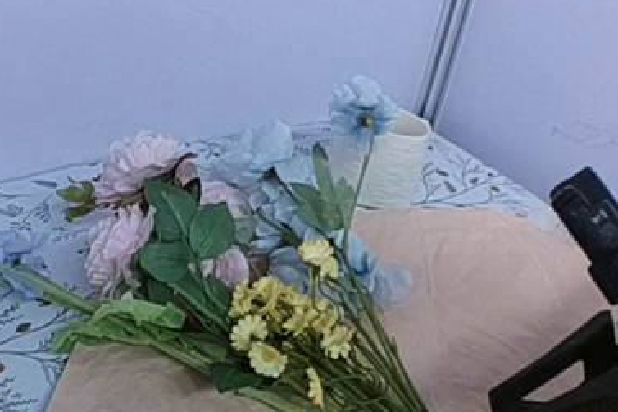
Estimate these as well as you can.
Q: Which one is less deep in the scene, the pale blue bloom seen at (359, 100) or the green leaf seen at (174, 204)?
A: The green leaf
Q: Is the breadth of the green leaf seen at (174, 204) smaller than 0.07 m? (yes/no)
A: Yes
